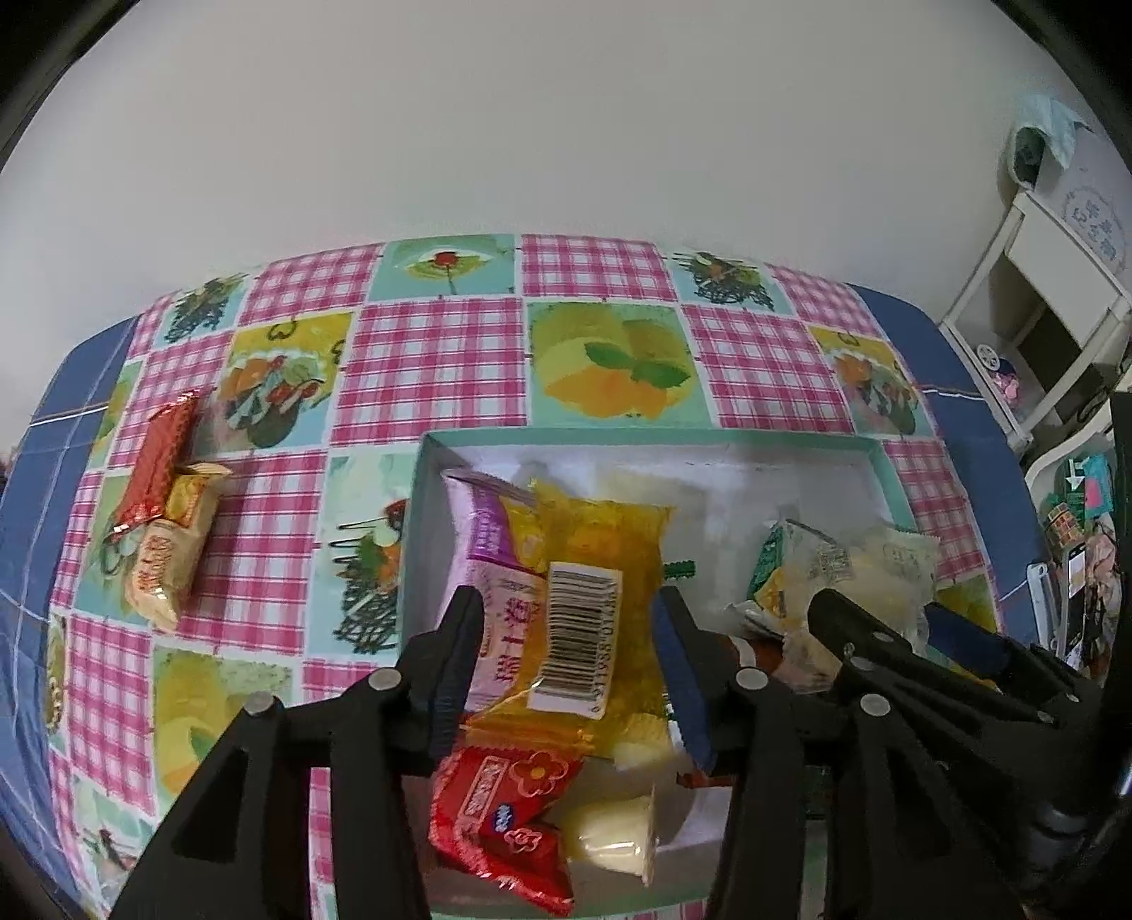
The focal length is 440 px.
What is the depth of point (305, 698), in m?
0.169
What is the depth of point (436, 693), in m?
0.074
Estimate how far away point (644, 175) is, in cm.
29.5
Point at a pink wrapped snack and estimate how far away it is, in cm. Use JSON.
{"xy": [496, 560], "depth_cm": 16.6}
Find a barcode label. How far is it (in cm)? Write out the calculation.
Location: (595, 588)
Endpoints: (547, 636), (616, 647)
Span in pixels = sqrt((616 - 547)^2 + (647 - 636)^2) = 70 px
True span ≈ 2.2 cm
Depth = focal length * true span / span in pixels = 440 * 2.2 / 70 = 13.8 cm
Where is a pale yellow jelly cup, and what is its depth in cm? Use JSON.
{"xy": [616, 836], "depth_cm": 12.4}
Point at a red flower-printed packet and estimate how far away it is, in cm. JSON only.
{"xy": [503, 814], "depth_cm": 11.7}
